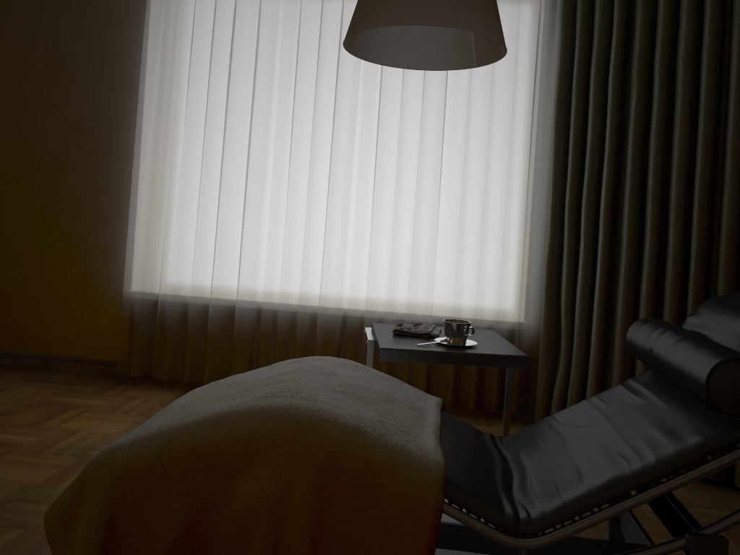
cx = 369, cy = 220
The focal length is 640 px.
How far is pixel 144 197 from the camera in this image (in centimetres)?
335

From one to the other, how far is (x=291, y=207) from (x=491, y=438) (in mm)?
1745

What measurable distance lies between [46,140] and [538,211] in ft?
8.70

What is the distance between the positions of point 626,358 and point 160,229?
234cm

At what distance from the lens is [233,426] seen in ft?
4.56

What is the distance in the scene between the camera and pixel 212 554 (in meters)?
1.39

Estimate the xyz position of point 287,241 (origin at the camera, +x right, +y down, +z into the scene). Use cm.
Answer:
(-42, 11, 324)

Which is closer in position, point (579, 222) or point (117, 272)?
point (579, 222)

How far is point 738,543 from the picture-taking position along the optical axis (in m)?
1.99

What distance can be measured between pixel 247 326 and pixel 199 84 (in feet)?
4.20

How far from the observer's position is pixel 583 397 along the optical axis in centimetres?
284

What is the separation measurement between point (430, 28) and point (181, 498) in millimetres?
1450

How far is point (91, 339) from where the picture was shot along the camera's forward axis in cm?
345

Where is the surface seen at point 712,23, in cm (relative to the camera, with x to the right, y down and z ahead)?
(134, -77, 249)

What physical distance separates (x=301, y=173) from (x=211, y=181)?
477mm

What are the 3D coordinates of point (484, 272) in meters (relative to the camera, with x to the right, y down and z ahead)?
(0.56, 0.26, 3.14)

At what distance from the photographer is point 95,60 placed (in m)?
3.47

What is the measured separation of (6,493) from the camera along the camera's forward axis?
6.57 ft

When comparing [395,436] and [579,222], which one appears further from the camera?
[579,222]

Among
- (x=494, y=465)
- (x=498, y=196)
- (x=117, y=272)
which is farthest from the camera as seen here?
(x=117, y=272)

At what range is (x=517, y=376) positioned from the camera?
311 centimetres

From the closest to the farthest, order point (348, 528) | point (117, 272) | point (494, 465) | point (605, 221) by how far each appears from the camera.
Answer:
point (348, 528)
point (494, 465)
point (605, 221)
point (117, 272)

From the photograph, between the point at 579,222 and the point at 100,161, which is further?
the point at 100,161
